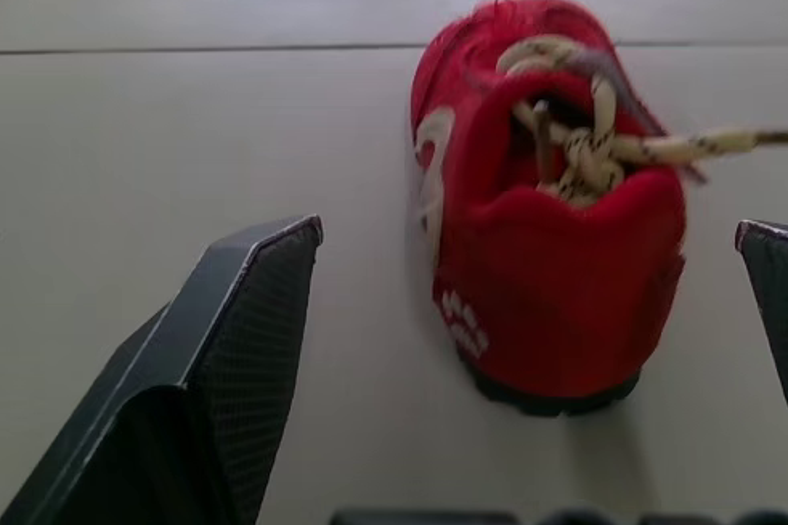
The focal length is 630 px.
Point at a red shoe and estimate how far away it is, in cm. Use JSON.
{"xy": [554, 289], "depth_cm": 12.4}
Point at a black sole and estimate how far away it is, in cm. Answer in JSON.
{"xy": [532, 405], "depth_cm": 15.1}
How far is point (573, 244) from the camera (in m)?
0.113
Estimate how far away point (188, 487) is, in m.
0.063
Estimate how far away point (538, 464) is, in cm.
14.4
